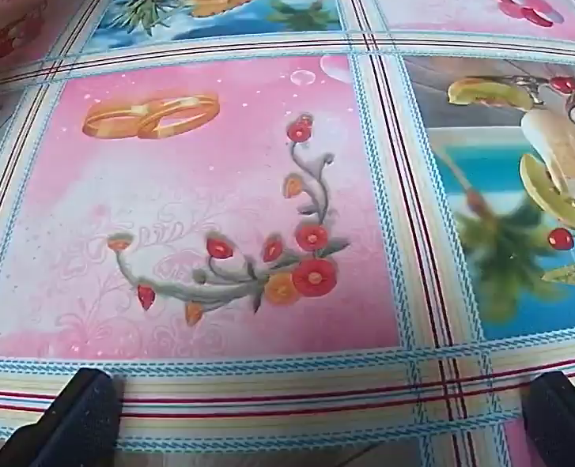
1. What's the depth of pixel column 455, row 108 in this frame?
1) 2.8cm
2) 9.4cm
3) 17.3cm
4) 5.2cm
3
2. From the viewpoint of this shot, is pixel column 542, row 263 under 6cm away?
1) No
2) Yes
1
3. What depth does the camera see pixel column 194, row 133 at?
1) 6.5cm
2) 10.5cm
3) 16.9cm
3
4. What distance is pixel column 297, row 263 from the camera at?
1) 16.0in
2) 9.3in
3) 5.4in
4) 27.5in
3
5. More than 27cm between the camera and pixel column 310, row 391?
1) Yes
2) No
2
